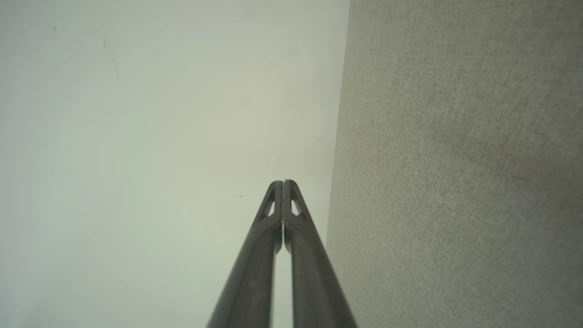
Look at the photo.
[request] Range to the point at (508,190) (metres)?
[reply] roughly 0.123 m
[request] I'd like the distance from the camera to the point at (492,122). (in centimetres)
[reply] roughly 13.0 cm
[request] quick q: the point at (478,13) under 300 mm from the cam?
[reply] yep
